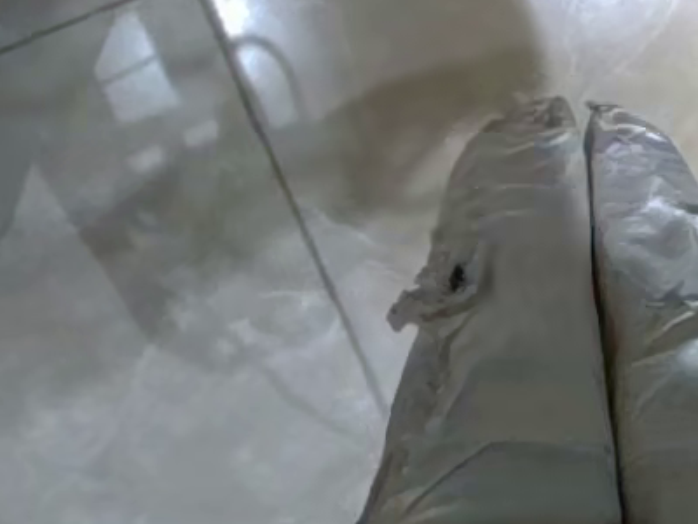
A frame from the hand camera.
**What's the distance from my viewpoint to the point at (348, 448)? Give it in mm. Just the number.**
829

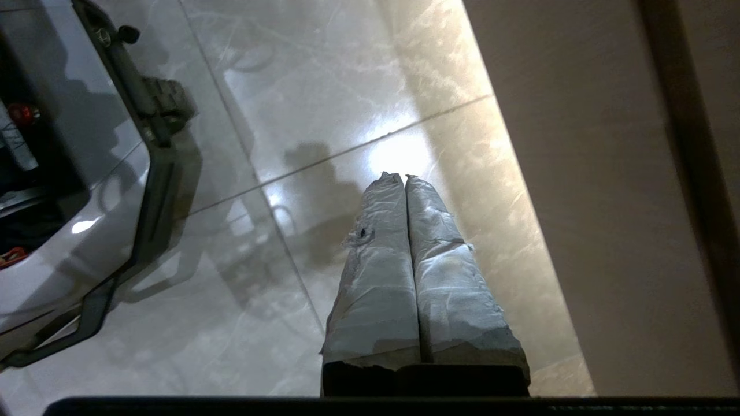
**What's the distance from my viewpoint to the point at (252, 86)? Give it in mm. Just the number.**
706

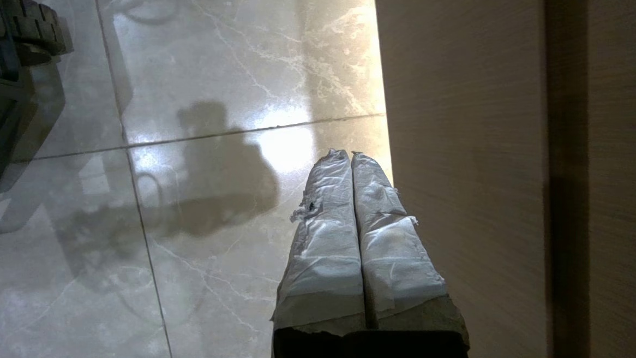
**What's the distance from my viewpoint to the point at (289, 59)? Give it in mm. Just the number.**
661

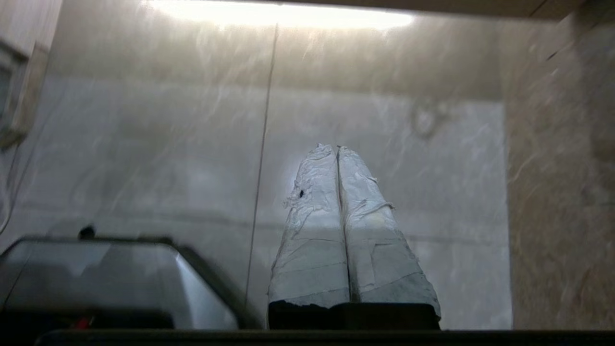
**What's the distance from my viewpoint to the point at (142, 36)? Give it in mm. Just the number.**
809

